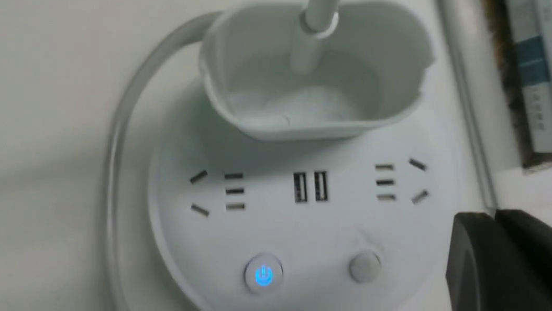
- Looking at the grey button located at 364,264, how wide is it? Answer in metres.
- 0.013 m
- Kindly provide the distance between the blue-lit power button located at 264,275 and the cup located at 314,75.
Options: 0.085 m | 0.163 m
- 0.085 m
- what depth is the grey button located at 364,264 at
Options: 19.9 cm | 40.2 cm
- 19.9 cm
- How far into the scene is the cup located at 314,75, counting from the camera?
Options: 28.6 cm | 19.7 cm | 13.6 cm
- 19.7 cm
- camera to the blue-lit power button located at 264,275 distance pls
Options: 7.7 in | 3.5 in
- 7.7 in
